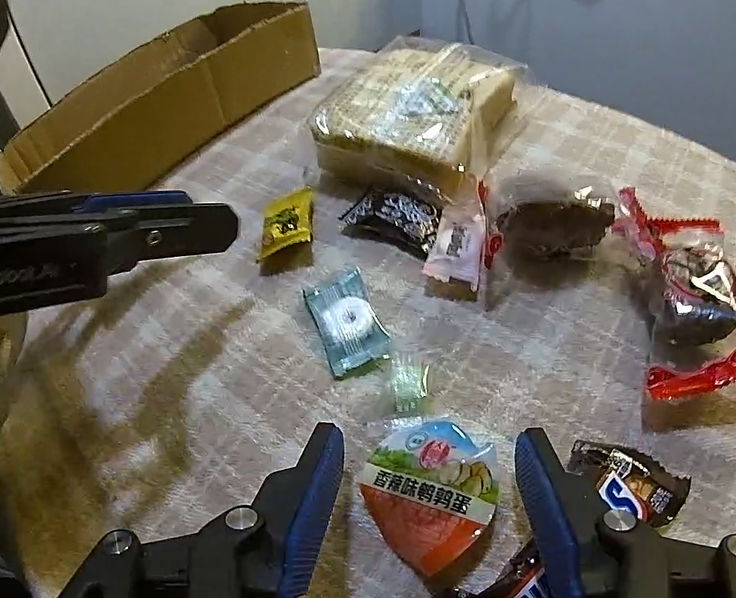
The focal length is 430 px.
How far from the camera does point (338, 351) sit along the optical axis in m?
0.160

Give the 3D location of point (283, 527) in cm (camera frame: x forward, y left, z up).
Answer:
(7.3, 1.7, -4.3)

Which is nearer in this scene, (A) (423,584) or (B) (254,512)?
(B) (254,512)

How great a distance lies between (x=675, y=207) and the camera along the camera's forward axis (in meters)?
0.180

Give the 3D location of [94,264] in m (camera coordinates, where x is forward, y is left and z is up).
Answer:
(0.097, 0.072, 0.010)

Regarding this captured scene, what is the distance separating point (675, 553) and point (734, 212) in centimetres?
20.9

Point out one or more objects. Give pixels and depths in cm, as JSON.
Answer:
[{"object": "pink packet", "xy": [457, 245], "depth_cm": 17.6}, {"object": "black packet", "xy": [395, 216], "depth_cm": 18.9}, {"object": "round orange-and-green egg snack pack", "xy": [430, 508], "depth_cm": 10.5}, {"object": "teal mint", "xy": [345, 321], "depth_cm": 16.6}]

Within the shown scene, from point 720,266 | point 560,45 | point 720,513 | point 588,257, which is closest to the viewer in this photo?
point 720,513

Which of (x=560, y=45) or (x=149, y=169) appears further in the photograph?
(x=560, y=45)

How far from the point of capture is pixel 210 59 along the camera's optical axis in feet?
0.797

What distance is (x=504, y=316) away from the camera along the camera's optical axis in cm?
16.0

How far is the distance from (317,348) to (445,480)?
0.246 ft

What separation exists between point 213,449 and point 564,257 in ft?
0.527

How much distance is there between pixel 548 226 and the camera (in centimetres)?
15.1

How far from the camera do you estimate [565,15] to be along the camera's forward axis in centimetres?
51.5

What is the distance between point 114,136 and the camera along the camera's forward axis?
0.220m

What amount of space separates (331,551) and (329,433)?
0.139 ft

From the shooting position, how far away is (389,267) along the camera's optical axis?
0.184 m
